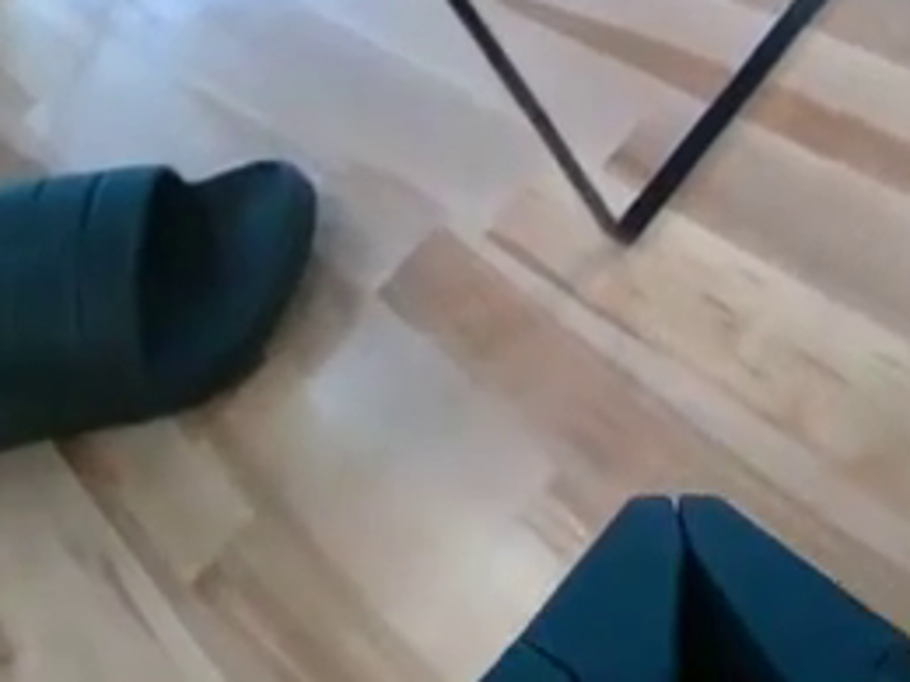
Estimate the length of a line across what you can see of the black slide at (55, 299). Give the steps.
Real size ≈ 10.2 cm
Endpoints: (29, 182), (85, 427)
Size in the image = √((85 − 29)² + (427 − 182)²) = 251 px
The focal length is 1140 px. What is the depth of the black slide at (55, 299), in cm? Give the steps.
Distance from the camera = focal length × real size ÷ size in the image = 1140 × 10.2 ÷ 251 = 46.3 cm
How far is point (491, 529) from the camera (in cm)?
36.9
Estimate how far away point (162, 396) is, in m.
0.43
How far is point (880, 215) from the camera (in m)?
0.37
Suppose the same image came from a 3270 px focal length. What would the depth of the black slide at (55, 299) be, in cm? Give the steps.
Distance from the camera = focal length × real size ÷ size in the image = 3270 × 10.2 ÷ 251 = 132.9 cm
